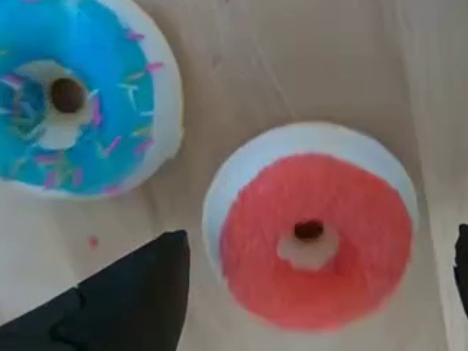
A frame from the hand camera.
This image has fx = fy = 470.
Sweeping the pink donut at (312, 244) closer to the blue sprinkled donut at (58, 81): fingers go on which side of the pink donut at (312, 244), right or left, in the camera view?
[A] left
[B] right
B
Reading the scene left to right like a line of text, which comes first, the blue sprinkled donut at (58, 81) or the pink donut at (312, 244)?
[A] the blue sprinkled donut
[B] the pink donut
A
